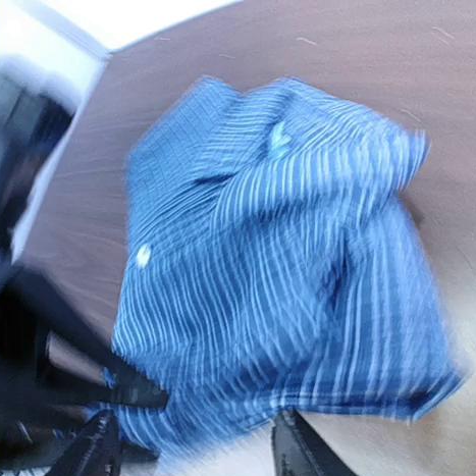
Prompt: How far must I translate sideways so my jaws align with the blue cloth at (x=301, y=310)?
Response: right: 6.9 centimetres

Prompt: how far till the fingertips are even with the blue cloth at (x=301, y=310)
Response: 11.7 centimetres

